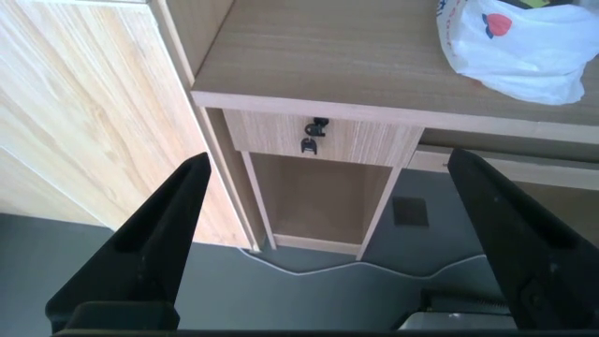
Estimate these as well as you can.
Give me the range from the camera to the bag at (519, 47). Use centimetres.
Around 32.5 centimeters
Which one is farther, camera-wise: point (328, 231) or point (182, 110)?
Point (328, 231)
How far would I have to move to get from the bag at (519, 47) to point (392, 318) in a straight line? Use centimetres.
Around 81.2 centimeters
